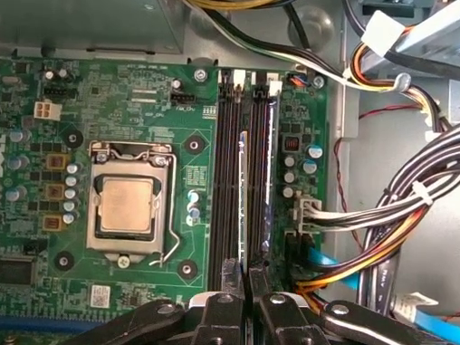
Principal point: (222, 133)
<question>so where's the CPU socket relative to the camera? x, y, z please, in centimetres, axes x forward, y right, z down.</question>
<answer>(21.6, -5.4, 2.4)</answer>
